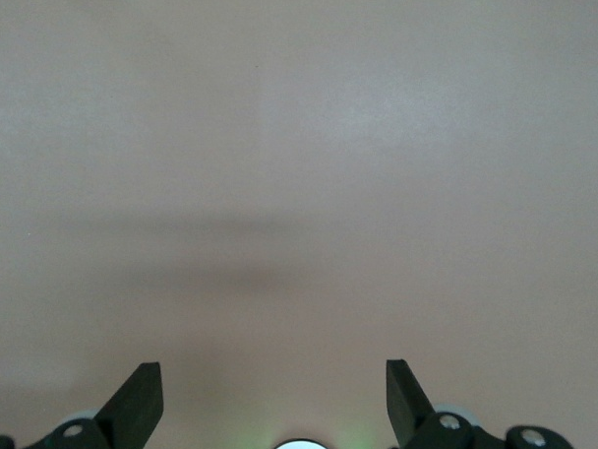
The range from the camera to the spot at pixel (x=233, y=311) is 27 in.
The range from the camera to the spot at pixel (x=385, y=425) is 27 in.
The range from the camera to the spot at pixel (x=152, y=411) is 6 in.
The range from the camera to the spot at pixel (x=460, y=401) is 27 in.
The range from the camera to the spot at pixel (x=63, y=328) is 27 in.
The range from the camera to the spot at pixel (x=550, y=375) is 26 in.
